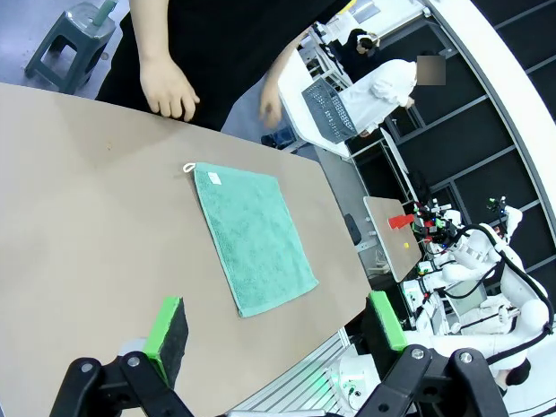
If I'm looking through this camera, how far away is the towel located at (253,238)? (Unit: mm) 733 mm
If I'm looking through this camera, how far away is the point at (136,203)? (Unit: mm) 518 mm
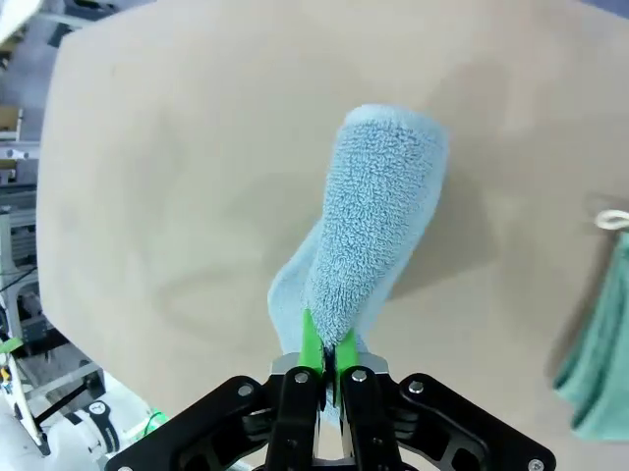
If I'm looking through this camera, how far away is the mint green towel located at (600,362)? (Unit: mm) 218 mm
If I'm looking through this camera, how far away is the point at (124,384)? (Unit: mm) 506 mm
